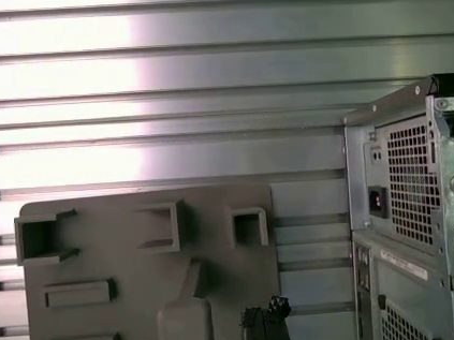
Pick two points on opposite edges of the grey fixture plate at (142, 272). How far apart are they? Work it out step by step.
Actual size ≈ 21.9 cm
Opposite edges: (27, 308), (280, 281)
Size in the image = √((280 − 27)² + (308 − 281)²) = 254 px
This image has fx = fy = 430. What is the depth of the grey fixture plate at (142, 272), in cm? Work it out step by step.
Distance = focal length × actual size ÷ size in the image = 430 × 21.9 ÷ 254 = 37.1 cm
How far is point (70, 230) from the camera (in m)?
0.366
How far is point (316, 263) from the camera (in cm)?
37.9
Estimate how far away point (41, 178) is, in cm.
37.2
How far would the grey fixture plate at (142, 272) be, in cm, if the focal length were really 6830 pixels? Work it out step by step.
Distance = focal length × actual size ÷ size in the image = 6830 × 21.9 ÷ 254 = 588.9 cm
